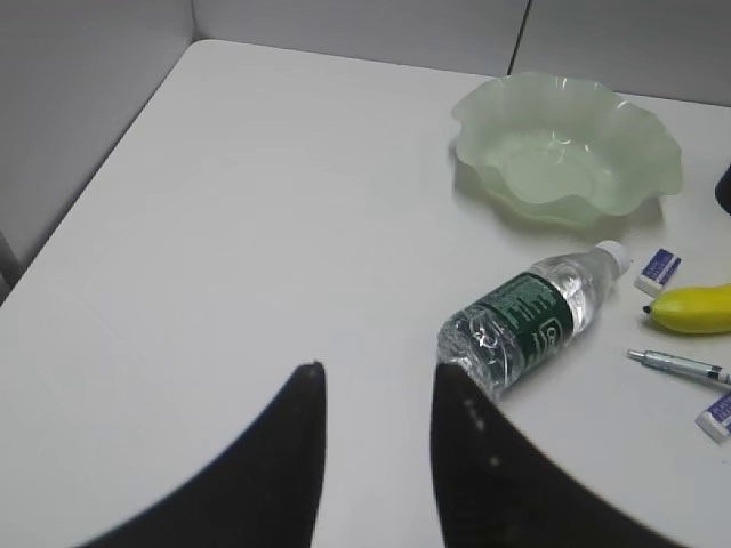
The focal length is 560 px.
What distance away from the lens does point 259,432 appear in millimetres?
88

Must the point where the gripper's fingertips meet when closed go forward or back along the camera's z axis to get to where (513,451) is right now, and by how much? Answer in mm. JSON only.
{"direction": "back", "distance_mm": 37}

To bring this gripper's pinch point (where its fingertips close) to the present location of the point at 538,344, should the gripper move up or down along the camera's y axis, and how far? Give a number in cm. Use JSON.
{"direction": "down", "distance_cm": 2.8}

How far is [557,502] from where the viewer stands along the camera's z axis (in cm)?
7.0

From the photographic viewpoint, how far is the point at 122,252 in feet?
1.529

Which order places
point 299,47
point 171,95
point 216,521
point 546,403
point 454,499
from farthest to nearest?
point 299,47 → point 171,95 → point 546,403 → point 454,499 → point 216,521

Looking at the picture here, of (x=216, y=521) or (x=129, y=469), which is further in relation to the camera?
(x=129, y=469)

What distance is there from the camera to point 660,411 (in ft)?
1.325

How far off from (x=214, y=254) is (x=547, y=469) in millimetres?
423

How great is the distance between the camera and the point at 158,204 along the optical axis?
507 mm

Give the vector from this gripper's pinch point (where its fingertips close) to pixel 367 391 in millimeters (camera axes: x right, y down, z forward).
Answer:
(-1, 67, 276)

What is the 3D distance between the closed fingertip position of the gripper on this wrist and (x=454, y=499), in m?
0.029

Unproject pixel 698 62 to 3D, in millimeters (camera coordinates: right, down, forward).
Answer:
(387, -221, 660)

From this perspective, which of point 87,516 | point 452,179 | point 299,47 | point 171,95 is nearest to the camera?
point 87,516

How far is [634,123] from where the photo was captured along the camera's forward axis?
0.563 m

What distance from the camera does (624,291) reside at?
1.566 ft

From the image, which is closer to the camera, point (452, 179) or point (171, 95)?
point (452, 179)

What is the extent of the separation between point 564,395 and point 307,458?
354 millimetres

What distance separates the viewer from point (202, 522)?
0.214 ft

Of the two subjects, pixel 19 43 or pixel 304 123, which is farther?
pixel 304 123

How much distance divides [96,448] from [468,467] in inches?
13.46

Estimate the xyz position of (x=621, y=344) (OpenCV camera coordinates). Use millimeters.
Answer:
(199, 72, 441)

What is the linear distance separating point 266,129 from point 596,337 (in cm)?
37.8

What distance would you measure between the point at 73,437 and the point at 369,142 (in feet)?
1.248

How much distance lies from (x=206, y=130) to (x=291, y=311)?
0.820 feet

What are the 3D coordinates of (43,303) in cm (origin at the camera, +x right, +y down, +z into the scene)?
(-24.2, 3.9, 42.7)

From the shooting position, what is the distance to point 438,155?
0.585m
